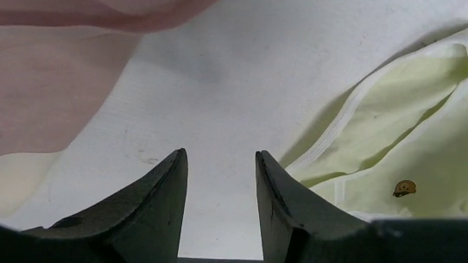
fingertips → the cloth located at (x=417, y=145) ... 20.5 cm
